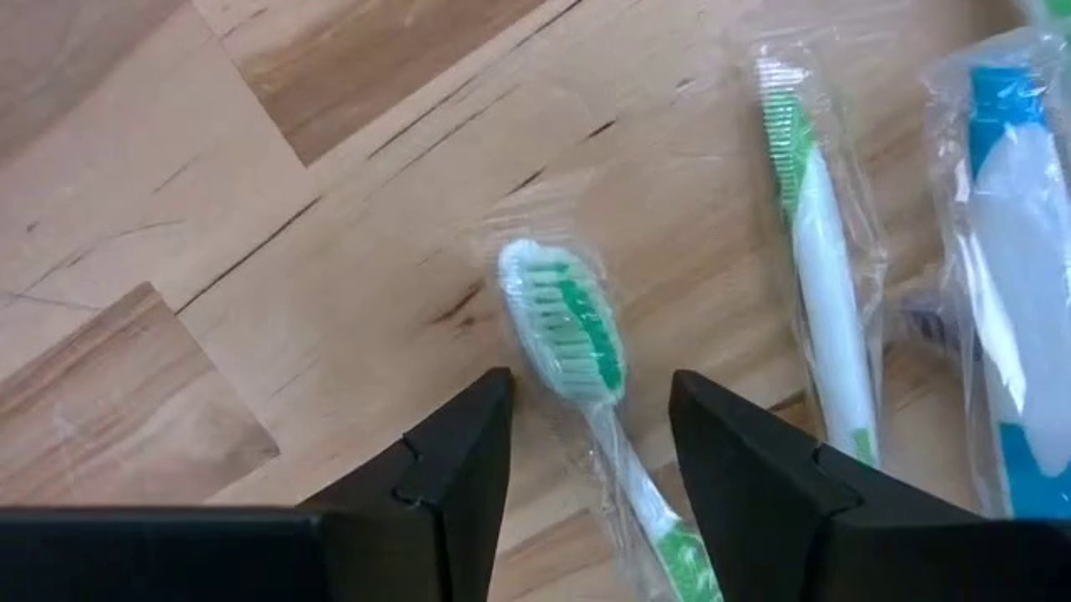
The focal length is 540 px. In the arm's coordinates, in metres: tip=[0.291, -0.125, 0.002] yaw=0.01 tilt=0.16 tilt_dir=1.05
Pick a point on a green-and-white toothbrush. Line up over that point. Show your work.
Green-and-white toothbrush: at (569, 335)
Going straight down, the gripper lands at: (588, 399)
Offset right in the picture ≈ -0.004 m
Offset up in the picture ≈ 0.013 m
Picture right, in the arm's axes = (cos(yaw), sin(yaw)) = (cos(0.01), sin(0.01)) = (1.000, 0.010)
Picture up, in the arm's axes = (-sin(yaw), cos(yaw)) = (-0.010, 1.000)
Move = offset right * picture right + offset up * picture up = -0.004 * (1.000, 0.010) + 0.013 * (-0.010, 1.000) = (-0.004, 0.013) m
New position = tip + move = (0.291, -0.125) + (-0.004, 0.013) = (0.287, -0.112) m
Length of the move = sqrt((-0.004)^2 + 0.013^2) = 0.014 m
Lined up before the move (within 0.02 m)? 0.014 < 0.02, so yes
